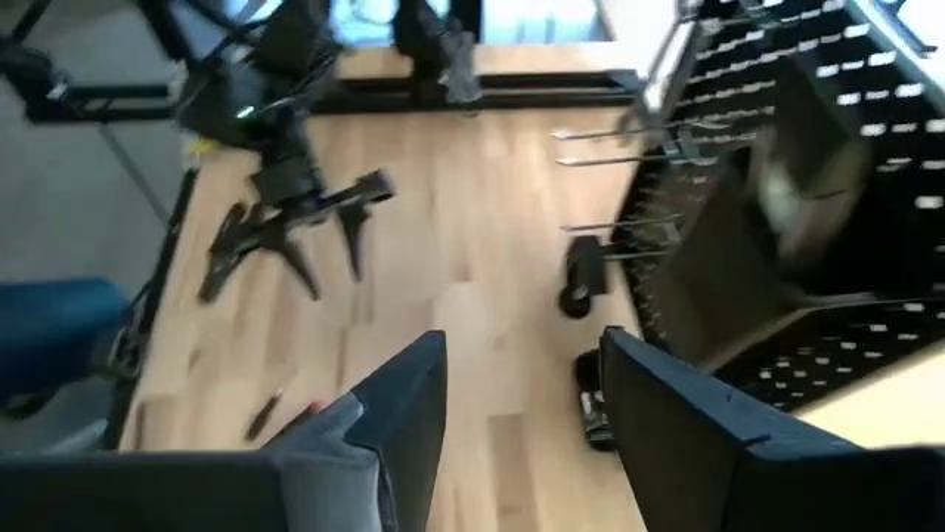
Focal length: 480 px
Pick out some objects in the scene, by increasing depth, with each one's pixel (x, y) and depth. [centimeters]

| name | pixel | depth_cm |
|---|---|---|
| black pegboard | [891, 249] | 25.8 |
| blue chair | [50, 333] | 86.7 |

